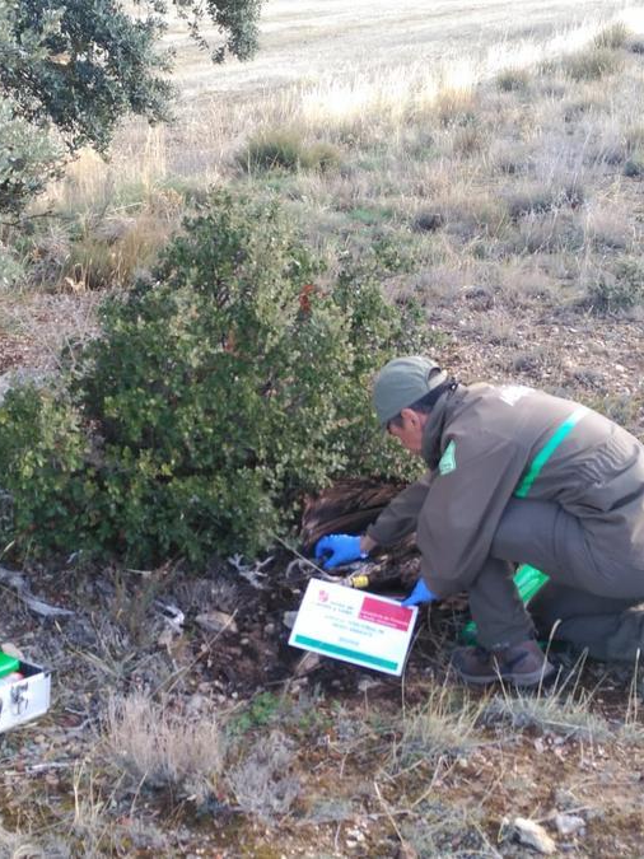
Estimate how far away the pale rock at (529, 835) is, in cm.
366.8
